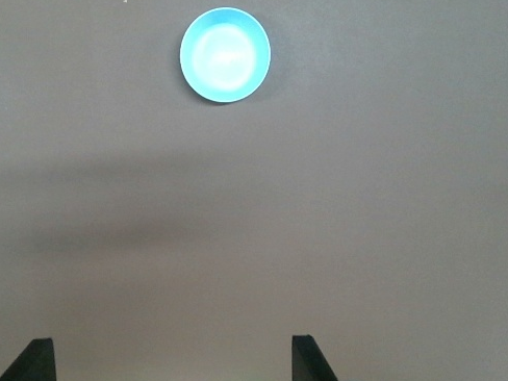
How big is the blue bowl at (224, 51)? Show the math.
Actual span ≈ 12.5 cm
Opposite edges: (192, 87), (258, 21)
Span in pixels = √((258 - 192)² + (87 - 21)²) = 93 px
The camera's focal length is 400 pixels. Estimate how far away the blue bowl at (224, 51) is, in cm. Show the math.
Depth = focal length × actual span / span in pixels = 400 × 12.5 / 93 = 53.8 cm
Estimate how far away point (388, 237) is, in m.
0.625
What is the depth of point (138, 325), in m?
0.664
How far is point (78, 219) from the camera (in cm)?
62.4
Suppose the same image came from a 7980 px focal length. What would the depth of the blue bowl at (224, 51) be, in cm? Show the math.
Depth = focal length × actual span / span in pixels = 7980 × 12.5 / 93 = 1072.6 cm
